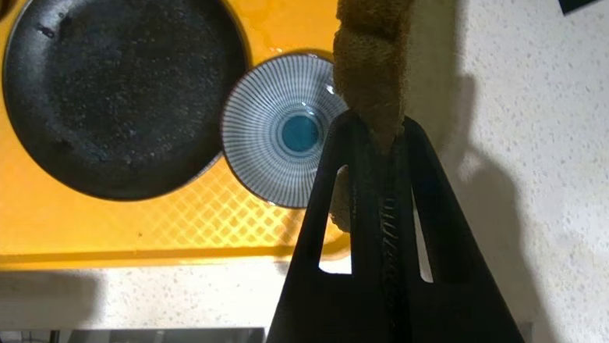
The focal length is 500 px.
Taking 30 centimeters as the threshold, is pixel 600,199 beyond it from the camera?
yes

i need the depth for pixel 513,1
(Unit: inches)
17.0 inches

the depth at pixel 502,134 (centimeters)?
43.8 centimeters

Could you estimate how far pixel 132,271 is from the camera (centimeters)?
45.4 centimeters

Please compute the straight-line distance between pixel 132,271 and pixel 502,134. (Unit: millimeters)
347 millimeters

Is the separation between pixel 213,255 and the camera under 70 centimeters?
yes

